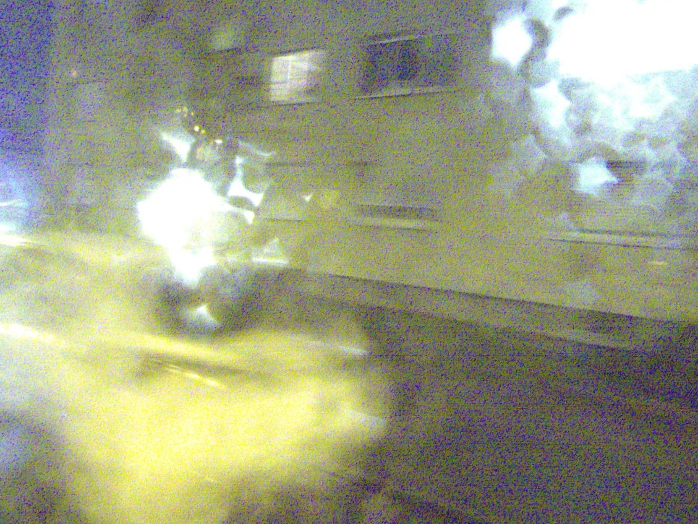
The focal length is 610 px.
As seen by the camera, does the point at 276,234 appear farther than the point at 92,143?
No

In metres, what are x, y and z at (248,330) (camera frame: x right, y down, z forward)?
(-0.48, 0.32, 3.02)

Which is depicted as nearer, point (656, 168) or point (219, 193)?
point (656, 168)

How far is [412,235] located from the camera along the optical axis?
1281 centimetres

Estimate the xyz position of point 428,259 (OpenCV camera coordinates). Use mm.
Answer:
(1651, -52, 12527)

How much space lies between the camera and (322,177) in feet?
48.0

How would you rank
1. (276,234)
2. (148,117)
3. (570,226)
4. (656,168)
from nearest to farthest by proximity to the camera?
(656,168) < (570,226) < (276,234) < (148,117)

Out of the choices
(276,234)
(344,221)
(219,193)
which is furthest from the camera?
(276,234)

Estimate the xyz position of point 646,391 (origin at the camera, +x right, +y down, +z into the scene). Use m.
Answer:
(3.54, 1.49, 6.88)

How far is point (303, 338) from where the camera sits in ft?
10.3

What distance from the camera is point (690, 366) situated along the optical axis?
6454 millimetres

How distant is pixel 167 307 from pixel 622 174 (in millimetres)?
9333

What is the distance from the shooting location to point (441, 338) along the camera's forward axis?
9348mm

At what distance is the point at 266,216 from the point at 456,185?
18.3 ft

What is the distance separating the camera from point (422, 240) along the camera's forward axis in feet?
41.5

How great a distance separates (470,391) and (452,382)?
0.47 meters

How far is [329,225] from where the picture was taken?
14427 mm

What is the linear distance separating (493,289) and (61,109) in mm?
18565

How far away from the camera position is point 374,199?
1381 cm

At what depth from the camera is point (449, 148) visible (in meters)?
12.3

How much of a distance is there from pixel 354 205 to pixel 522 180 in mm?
4281

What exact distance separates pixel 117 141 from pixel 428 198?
12.3 metres
